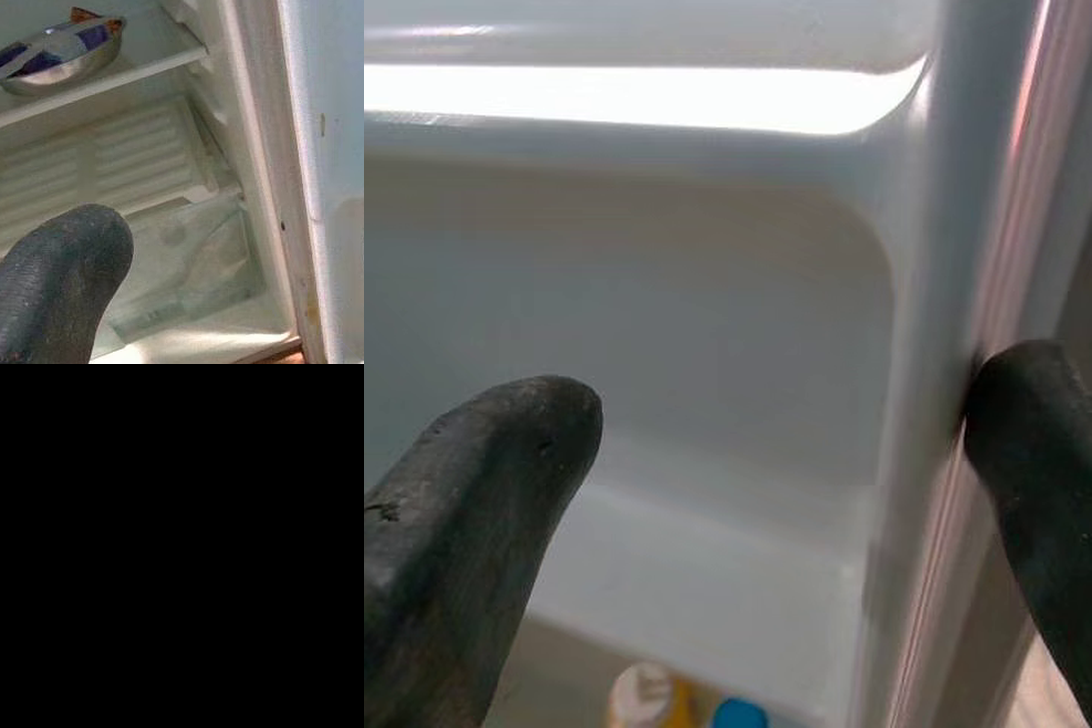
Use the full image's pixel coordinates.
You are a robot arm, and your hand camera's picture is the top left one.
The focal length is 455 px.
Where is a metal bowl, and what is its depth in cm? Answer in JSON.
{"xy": [53, 45], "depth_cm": 48.4}
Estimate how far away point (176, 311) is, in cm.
70.0
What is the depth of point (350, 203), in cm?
31.6
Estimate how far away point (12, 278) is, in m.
0.066
